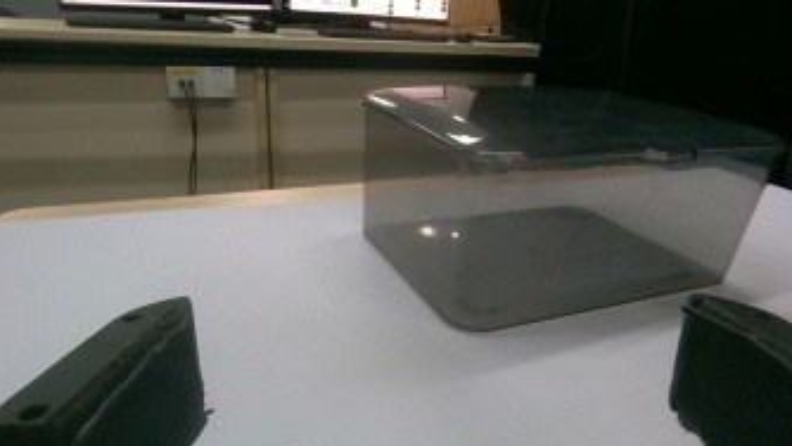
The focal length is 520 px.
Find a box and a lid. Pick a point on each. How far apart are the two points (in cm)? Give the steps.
Box: at (560, 202), depth ≈ 26.1 cm
Lid: at (511, 124), depth ≈ 28.6 cm
Offset in the image plane ≈ 5.1 cm
Depth offset = 28.6 - 26.1 = 2.5 cm
Straight-line distance = √(offset in the image plane² + depth offset²) = √(5.1² + 2.5²) = 5.7 cm
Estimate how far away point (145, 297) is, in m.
0.301
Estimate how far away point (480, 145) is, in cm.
24.7
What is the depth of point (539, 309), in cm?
29.3
